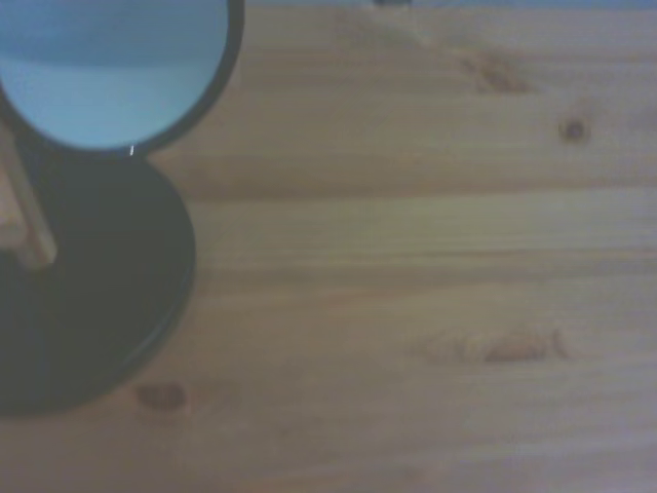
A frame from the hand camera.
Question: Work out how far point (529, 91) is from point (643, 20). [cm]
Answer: 13.2

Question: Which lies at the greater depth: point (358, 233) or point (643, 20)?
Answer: point (643, 20)

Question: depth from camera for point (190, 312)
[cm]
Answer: 32.8

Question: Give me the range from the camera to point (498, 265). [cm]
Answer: 36.1

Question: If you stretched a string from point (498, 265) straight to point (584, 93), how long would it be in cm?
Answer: 16.0

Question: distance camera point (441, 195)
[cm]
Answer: 38.2

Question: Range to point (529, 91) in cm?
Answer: 43.5

